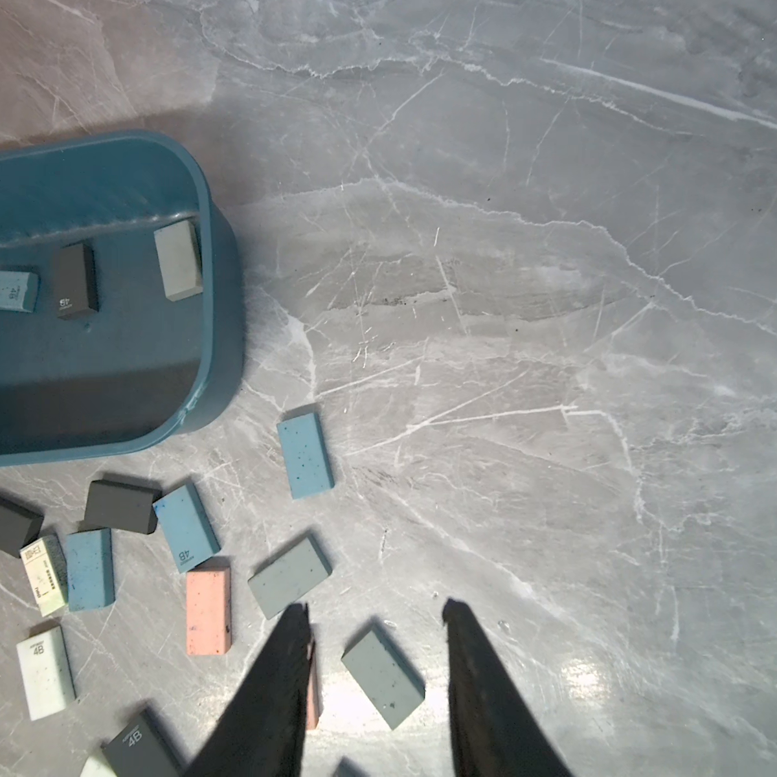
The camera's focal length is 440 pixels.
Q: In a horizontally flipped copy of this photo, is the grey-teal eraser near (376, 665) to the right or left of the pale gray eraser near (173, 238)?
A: left
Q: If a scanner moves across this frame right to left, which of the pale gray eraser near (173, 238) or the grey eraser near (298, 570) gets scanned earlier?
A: the grey eraser
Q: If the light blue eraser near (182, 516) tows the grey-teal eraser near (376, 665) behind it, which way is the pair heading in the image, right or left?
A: left
